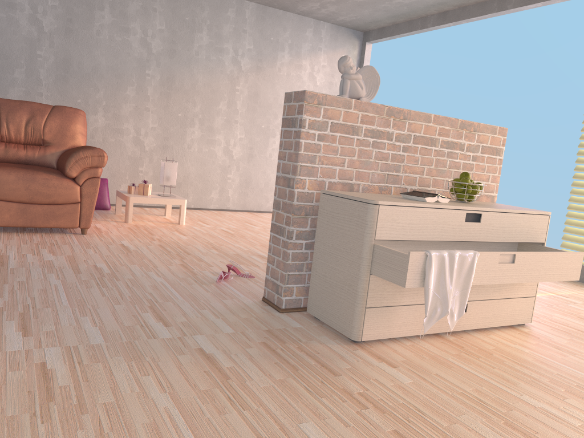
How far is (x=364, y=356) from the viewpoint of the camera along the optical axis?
6.59ft

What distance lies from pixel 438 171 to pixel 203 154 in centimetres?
366

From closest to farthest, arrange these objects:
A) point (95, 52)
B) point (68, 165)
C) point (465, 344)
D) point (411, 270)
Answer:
point (411, 270) < point (465, 344) < point (68, 165) < point (95, 52)

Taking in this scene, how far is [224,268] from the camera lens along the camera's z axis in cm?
322

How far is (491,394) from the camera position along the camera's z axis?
179 cm

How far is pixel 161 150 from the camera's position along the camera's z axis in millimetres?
5670

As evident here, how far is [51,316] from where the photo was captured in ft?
6.77

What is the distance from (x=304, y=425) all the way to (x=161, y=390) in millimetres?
456

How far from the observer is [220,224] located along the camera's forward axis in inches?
197

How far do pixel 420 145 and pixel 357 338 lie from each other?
1142 millimetres

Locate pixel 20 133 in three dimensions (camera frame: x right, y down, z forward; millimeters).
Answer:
(-2187, -691, 4070)

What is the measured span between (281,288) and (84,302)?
2.96 ft

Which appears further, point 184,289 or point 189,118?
point 189,118

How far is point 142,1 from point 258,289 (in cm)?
393

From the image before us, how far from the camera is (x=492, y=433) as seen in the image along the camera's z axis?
4.96 ft

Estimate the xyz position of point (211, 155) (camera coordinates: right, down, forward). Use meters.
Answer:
(-0.95, -0.74, 5.96)

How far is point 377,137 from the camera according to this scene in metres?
2.55

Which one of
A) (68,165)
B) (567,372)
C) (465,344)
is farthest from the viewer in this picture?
(68,165)

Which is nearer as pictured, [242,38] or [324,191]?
[324,191]

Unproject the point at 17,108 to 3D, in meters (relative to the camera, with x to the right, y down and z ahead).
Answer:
(-2.22, -0.89, 4.09)

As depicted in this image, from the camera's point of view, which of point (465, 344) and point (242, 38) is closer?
point (465, 344)

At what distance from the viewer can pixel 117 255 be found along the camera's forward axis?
323 centimetres

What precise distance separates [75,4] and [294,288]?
417cm
